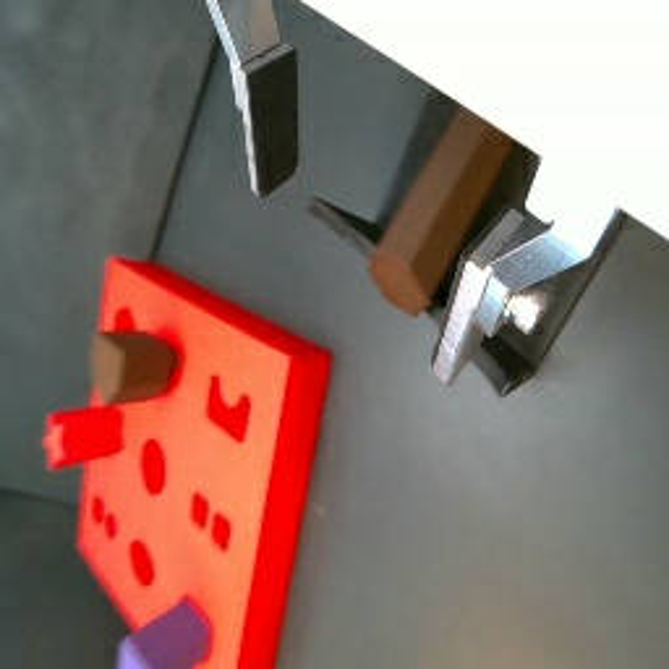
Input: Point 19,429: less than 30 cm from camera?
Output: No
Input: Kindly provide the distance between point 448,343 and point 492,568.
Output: Around 16.6 cm.
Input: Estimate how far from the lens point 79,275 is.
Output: 41.1 cm.
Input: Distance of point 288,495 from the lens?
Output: 29.4 cm from the camera.
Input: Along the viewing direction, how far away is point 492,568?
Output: It's 23.7 cm away.
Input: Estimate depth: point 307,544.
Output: Around 31.4 cm.
